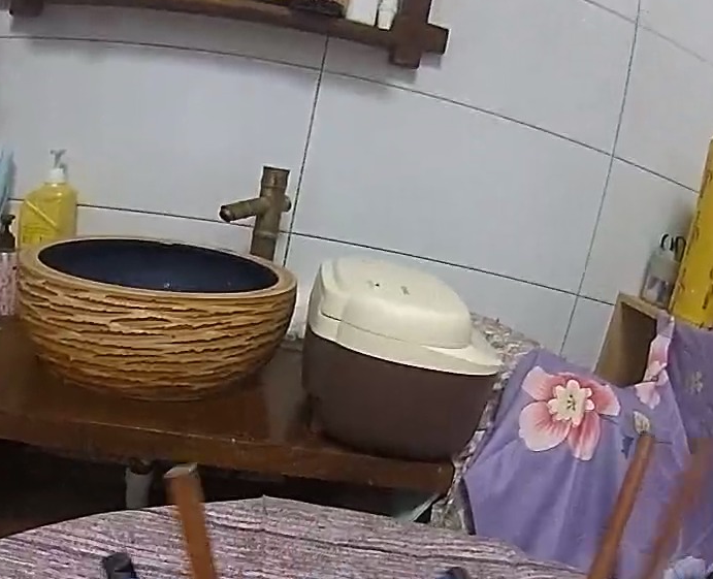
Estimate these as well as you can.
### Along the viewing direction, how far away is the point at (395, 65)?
About 43.2 inches.

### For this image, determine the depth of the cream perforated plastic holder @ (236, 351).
This image doesn't seem to have a cream perforated plastic holder in it.

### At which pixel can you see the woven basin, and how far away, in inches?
(156, 316), 26.6 inches

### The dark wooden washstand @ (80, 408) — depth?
It's roughly 26.8 inches from the lens.

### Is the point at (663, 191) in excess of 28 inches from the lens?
yes

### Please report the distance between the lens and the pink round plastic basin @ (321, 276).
I don't see any pink round plastic basin in this image.

